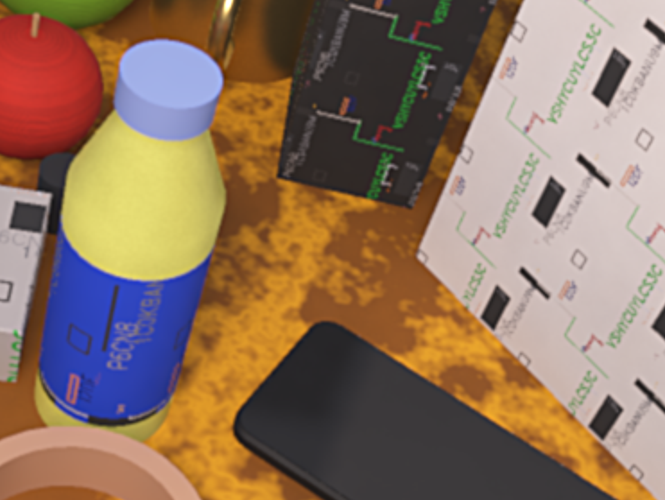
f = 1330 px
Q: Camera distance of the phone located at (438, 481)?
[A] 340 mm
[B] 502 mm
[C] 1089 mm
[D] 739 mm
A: [B] 502 mm
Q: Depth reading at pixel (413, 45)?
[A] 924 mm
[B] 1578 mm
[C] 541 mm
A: [C] 541 mm
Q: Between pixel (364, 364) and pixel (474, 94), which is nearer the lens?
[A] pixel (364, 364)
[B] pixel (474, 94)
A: [A] pixel (364, 364)
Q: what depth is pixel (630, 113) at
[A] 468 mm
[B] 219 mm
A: [A] 468 mm
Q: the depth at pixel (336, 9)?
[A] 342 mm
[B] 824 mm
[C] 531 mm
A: [C] 531 mm
